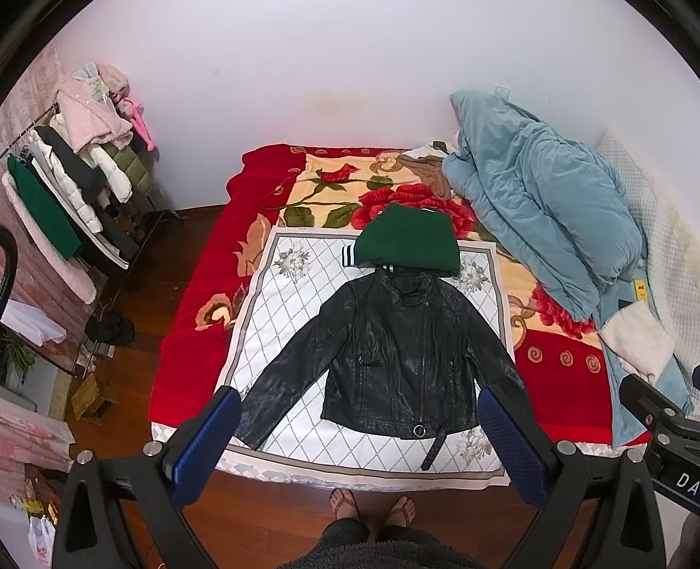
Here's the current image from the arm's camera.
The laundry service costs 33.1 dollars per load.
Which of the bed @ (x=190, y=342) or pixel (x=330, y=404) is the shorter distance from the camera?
pixel (x=330, y=404)
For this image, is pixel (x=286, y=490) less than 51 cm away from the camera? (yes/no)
no
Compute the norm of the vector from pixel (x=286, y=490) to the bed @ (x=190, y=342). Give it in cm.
approx. 65.4 cm
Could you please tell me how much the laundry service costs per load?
The laundry service costs 33.1 dollars per load.
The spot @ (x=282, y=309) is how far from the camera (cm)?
approx. 79.4 cm
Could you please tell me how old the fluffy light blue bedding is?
I'm sorry, but I can't tell its age from the photo.
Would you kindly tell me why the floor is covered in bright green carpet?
The floor actually isn't covered in green carpet; it is reddish-brown and looks like wood.
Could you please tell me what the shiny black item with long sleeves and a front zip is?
It is a black leather-look jacket.
